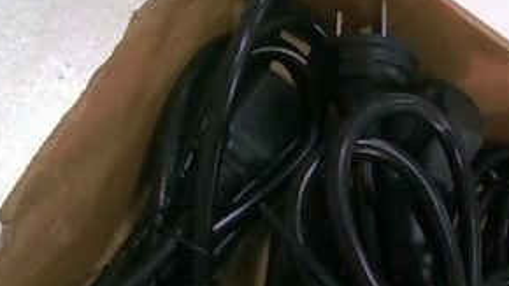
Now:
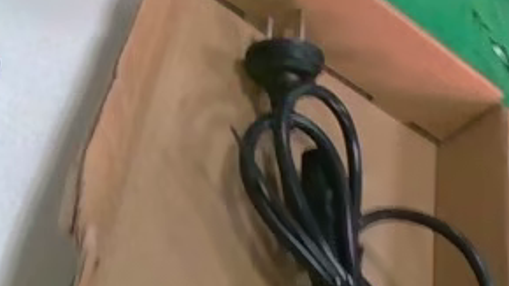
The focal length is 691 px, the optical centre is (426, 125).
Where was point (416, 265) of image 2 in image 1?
out of view
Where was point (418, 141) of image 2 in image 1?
out of view
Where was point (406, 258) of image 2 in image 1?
out of view
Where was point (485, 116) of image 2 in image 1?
out of view
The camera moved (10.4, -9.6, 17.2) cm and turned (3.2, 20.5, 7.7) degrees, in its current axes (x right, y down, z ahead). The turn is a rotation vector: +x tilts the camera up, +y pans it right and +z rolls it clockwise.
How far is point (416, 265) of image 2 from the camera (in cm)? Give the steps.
Match in image 1: out of view, so can't triangulate
Estimated depth ~ 37.8 cm
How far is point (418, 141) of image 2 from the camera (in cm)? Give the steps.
Match in image 1: out of view, so can't triangulate
Estimated depth ~ 42.0 cm
